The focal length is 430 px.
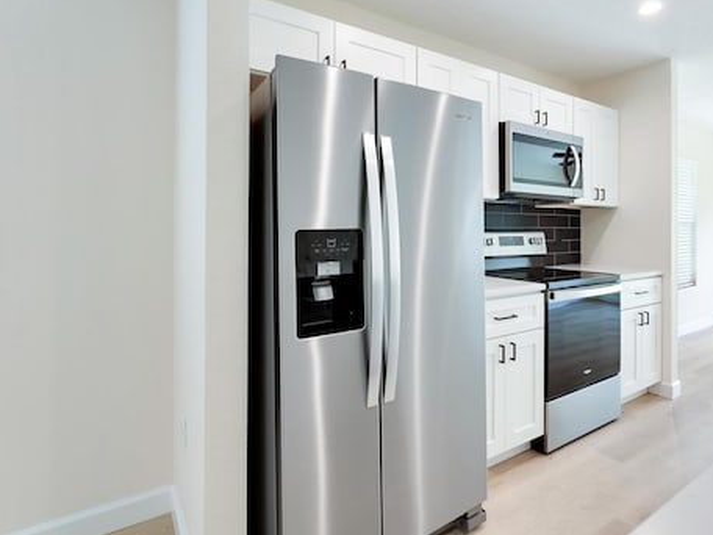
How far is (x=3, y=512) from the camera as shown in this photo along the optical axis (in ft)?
6.27

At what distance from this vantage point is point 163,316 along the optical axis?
2160 millimetres

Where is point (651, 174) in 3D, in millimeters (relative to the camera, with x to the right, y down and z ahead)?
(2314, -731, 3140)

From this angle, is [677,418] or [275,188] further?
[677,418]

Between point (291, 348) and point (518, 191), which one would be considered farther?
point (518, 191)

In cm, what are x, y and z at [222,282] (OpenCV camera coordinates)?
(-42, 4, 144)

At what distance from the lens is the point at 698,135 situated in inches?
198

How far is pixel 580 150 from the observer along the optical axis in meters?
2.99

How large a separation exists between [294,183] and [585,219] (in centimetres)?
317

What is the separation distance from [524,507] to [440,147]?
5.62ft

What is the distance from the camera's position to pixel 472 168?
6.02 feet

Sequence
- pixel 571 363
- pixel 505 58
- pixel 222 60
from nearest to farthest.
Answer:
1. pixel 222 60
2. pixel 571 363
3. pixel 505 58

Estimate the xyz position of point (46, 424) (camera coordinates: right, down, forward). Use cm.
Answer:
(-126, 64, 197)

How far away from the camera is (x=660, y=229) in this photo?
3111mm

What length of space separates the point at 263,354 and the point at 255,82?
4.14 ft

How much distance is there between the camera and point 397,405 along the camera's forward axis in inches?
66.1

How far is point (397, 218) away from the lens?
159 centimetres

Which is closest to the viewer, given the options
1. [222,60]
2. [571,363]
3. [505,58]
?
[222,60]

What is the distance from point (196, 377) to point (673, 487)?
2306mm

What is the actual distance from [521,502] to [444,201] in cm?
150

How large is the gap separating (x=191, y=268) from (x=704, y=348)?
5265 mm

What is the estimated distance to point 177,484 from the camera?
6.96 ft

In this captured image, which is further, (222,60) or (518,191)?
(518,191)
